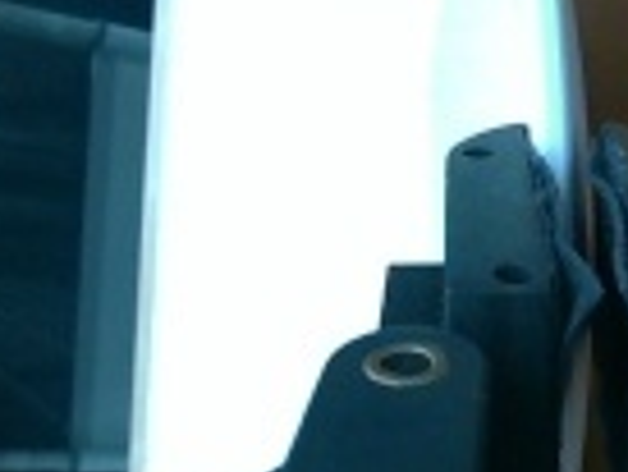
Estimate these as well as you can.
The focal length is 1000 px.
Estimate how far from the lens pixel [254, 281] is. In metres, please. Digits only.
0.40
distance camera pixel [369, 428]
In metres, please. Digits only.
0.07
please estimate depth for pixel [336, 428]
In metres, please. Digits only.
0.07
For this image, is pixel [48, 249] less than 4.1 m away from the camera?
yep
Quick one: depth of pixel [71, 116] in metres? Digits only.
1.91
